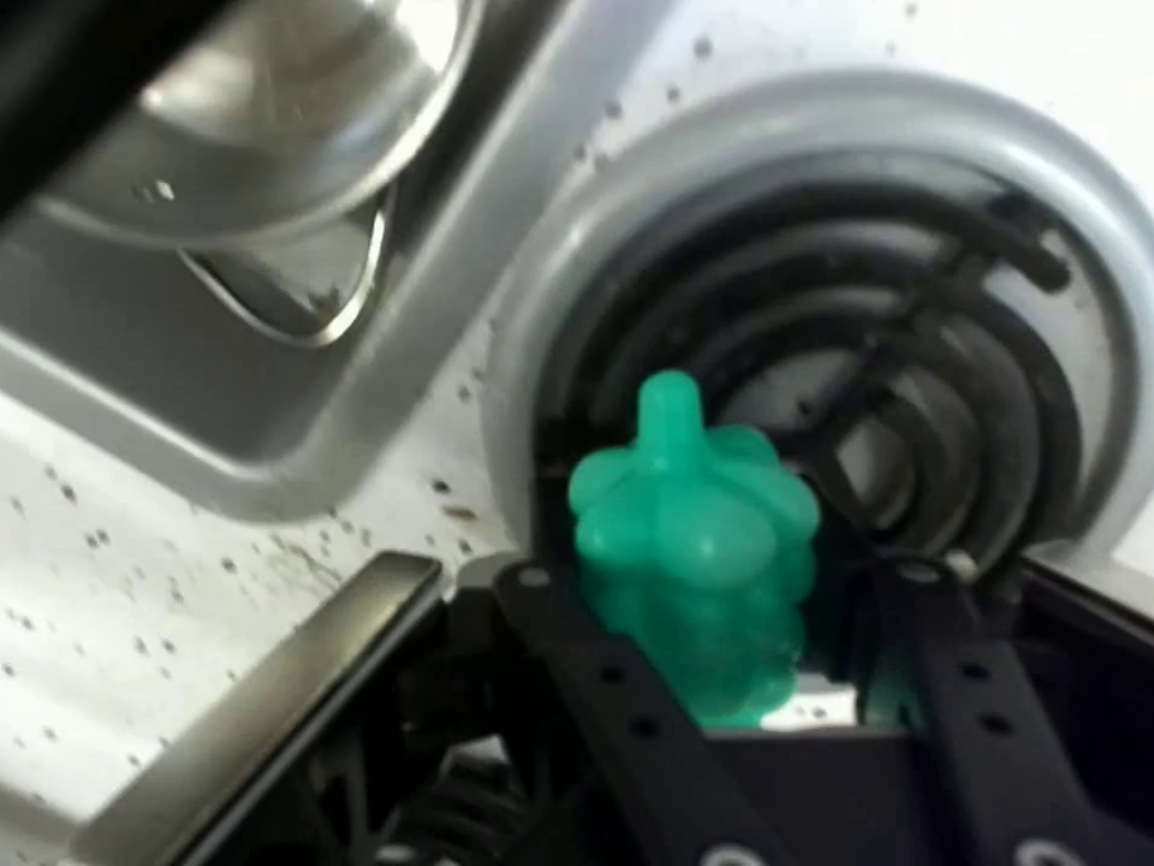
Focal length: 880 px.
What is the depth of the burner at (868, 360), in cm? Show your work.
Physical span ≈ 8.8 cm
Edges: (599, 313), (1072, 397)
Span in the image = √((1072 - 599)² + (397 - 313)²) = 480 px
Depth = focal length · physical span / span in the image = 880 · 8.8 / 480 = 16.1 cm
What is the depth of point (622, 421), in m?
0.18
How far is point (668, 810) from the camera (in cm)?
7.4
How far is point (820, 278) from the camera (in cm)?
16.1
